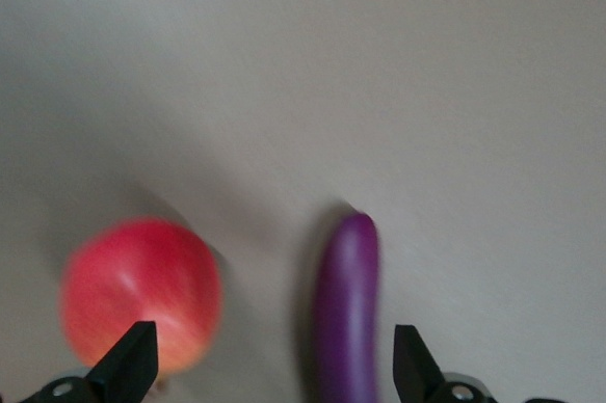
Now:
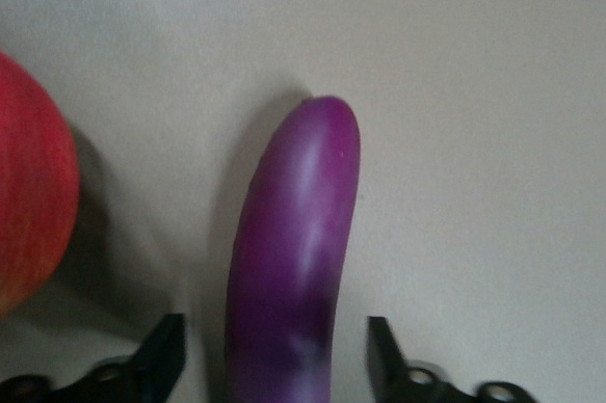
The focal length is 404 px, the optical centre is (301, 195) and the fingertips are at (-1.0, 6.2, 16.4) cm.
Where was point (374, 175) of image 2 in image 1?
[393, 248]
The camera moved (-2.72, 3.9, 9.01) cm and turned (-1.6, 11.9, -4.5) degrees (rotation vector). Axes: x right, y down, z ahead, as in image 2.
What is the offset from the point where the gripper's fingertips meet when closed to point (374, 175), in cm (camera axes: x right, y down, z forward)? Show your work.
Match in image 1: (393, 248)
Lens distortion: small
With the camera's turn undone = (393, 248) rotated by (1.6, -11.9, 4.5) degrees = (304, 239)
Parallax in x = 304 - 374 = -70 px
Pixels from centre = 304 - 301 = 3 px
Depth = (focal length * move right - pixels from centre * move ahead) / parallax = (404 * (-2.72) - 3 * 9.01) / (-70) = (-1098.88 - 27.03) / (-70) = -1125.91 / (-70) = 16.1 cm
Right of the camera = (x - centre x) * depth / focal length = (374 - 301) * 16.1 / 404 = 2.9 cm
Down from the camera = (y - centre y) * depth / focal length = (175 - 195) * 16.1 / 404 = -0.8 cm
From the fingertips = (right, down, depth) - fingertips = (2.9, -0.8, 16.1) - (-1.0, 6.2, 16.4) = (3.9, -7.0, -0.3) cm
Between the fingers? no
